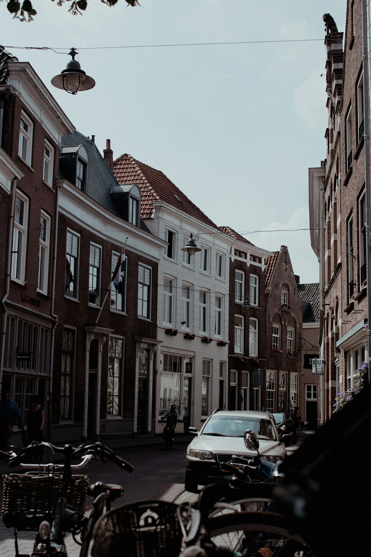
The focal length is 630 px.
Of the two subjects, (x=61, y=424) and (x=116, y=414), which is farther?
(x=116, y=414)

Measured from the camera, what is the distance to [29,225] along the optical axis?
753 inches

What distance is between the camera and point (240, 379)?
126 feet

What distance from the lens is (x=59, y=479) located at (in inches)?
168

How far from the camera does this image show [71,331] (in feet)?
74.1

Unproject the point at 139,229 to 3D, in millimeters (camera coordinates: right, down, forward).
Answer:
(-2019, -2127, 27703)

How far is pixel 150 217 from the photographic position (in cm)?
3089

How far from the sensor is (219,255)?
3691cm

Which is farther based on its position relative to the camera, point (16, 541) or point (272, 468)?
point (272, 468)

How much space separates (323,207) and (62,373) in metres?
14.5

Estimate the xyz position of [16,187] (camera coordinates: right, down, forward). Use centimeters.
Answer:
(-483, -259, 1812)

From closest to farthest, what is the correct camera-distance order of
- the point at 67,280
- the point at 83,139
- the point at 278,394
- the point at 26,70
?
1. the point at 26,70
2. the point at 67,280
3. the point at 83,139
4. the point at 278,394

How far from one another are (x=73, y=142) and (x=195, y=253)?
1013cm

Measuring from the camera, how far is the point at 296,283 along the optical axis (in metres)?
49.0

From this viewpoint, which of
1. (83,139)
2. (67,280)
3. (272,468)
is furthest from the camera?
(83,139)

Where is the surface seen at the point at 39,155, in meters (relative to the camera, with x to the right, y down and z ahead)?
(-4.66, -3.90, 20.16)

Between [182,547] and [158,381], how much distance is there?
2701 centimetres

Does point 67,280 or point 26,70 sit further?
point 67,280

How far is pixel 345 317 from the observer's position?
17.6m

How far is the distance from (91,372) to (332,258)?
9984 millimetres

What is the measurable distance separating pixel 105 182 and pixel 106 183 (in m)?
0.04

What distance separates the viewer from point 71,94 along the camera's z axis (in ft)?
43.9

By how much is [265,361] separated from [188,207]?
40.5 feet
